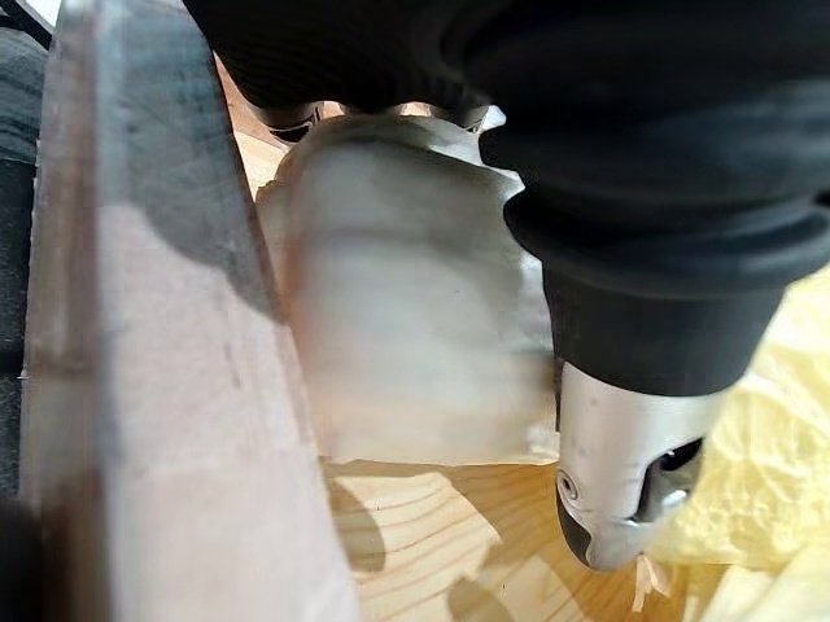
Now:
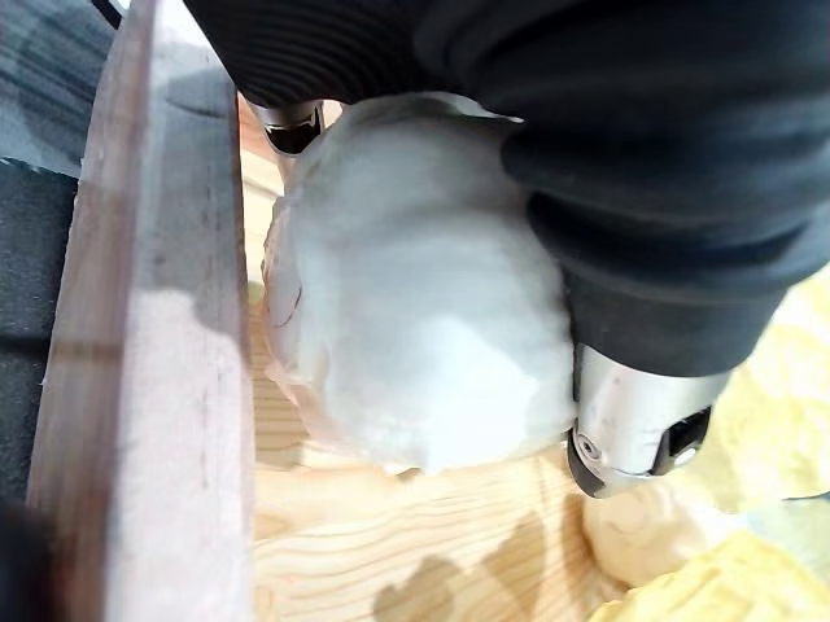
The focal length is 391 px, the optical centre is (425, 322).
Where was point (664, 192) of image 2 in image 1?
on the gripper
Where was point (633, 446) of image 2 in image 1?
moved
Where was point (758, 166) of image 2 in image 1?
on the gripper
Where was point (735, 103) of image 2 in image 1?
on the gripper
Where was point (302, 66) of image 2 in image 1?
on the gripper
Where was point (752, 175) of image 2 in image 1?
on the gripper
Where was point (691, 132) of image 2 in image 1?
on the gripper
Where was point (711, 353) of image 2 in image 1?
on the gripper
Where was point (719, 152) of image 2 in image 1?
on the gripper
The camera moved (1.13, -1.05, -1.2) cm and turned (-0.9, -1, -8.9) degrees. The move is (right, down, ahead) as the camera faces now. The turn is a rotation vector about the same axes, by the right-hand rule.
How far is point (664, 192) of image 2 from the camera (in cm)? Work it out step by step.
In image 1: it moves with the camera, so can't triangulate
Estimated depth ~ 4.6 cm
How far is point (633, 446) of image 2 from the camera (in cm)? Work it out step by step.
In image 1: it moved, so can't triangulate
Estimated depth ~ 7.4 cm
